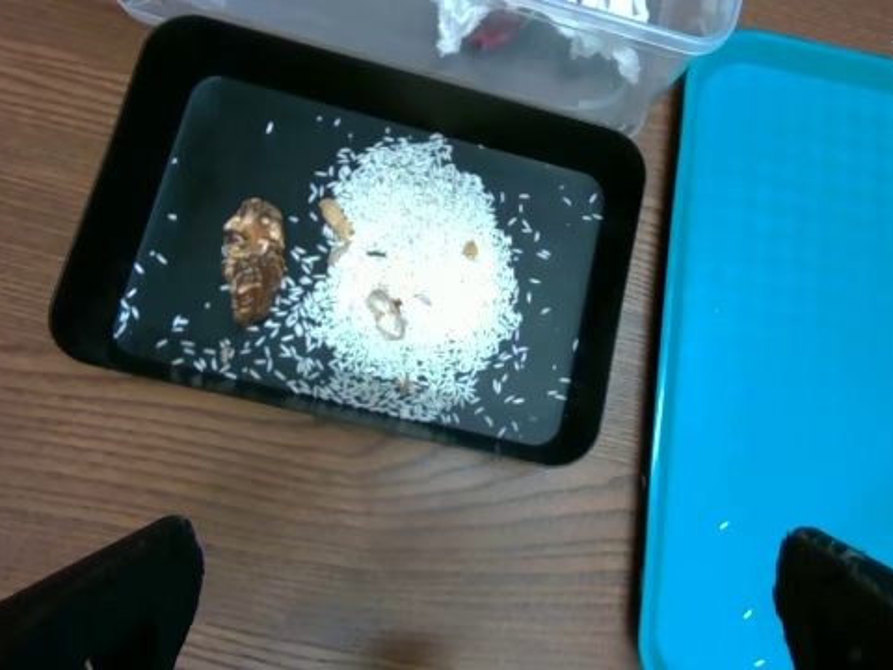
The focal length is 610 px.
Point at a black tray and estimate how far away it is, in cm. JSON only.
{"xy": [205, 56], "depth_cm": 32.8}
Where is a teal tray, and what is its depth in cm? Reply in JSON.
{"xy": [880, 170], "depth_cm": 39.6}
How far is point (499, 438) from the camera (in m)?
0.336
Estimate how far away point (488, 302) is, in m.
0.344
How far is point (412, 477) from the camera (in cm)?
32.9
